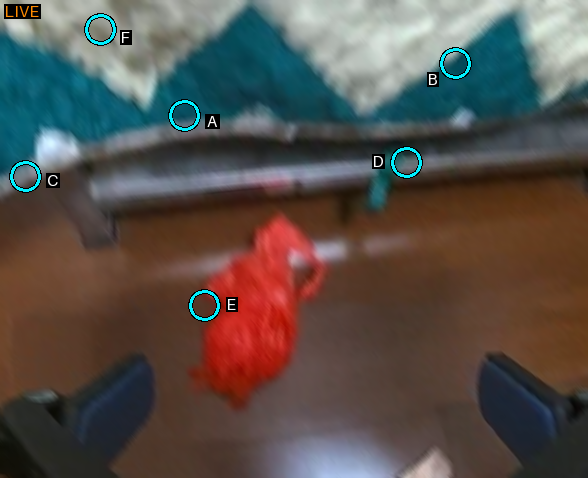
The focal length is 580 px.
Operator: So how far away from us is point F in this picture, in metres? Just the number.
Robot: 0.267
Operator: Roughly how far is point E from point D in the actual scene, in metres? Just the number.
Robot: 0.226
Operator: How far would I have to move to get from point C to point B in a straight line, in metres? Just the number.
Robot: 0.276
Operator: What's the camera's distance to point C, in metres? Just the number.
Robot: 0.339
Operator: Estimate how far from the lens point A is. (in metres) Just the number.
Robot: 0.355
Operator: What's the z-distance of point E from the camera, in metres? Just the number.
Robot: 0.533
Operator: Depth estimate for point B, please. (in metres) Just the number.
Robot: 0.319
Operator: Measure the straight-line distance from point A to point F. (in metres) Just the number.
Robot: 0.096
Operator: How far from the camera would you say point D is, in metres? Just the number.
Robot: 0.489
